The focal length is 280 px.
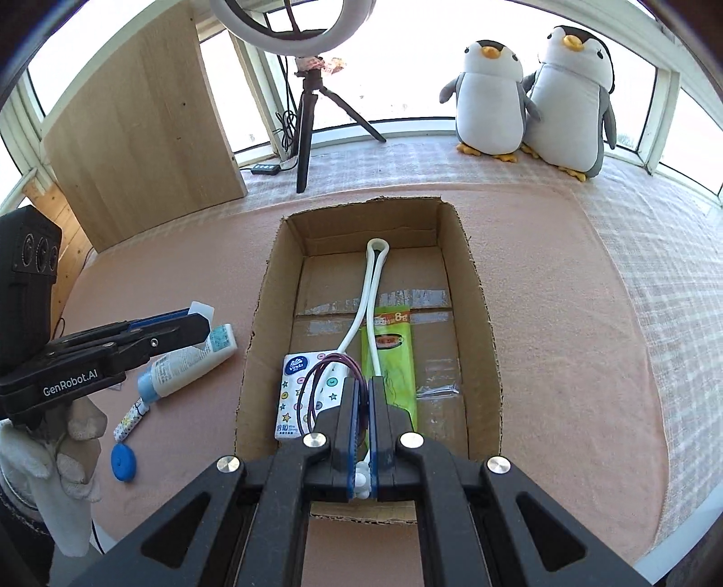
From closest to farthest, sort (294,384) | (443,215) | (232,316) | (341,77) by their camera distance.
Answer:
(294,384) < (443,215) < (232,316) < (341,77)

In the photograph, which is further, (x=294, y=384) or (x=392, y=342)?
(x=392, y=342)

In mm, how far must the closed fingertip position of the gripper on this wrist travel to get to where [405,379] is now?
87

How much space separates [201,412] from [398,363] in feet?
0.67

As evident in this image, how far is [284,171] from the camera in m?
0.44

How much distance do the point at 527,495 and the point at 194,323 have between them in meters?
0.18

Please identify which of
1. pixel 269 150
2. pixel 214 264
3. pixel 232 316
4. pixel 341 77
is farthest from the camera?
pixel 269 150

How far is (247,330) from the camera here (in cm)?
28.1

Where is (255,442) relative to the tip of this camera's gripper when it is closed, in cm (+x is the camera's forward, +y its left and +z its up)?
(5.0, 8.0, -5.8)

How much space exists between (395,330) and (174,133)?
47.6 cm

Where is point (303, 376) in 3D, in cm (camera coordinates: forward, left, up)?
(20.8, 4.5, -4.8)

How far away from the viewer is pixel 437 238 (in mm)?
282

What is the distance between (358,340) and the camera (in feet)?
0.82

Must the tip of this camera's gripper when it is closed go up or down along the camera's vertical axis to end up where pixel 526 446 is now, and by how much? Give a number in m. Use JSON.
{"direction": "down", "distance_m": 0.072}

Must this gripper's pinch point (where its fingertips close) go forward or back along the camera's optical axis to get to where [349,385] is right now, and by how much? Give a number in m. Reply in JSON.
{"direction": "back", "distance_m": 0.019}

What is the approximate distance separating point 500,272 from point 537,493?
0.26 m

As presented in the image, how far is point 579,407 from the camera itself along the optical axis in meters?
0.18

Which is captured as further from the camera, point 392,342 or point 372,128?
point 372,128

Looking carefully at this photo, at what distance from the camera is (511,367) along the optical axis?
0.712 feet

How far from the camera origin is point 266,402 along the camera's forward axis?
20.3 centimetres

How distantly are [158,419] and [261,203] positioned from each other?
1.137 feet

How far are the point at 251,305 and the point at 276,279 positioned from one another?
0.241ft

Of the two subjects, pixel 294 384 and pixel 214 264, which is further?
pixel 214 264

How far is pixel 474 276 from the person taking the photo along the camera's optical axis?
198 millimetres

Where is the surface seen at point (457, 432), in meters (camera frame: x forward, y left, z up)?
(0.193, -0.073, -0.092)

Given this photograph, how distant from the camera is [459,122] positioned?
1.181 feet

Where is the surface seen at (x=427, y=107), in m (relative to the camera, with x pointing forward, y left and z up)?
(0.418, -0.123, 0.396)
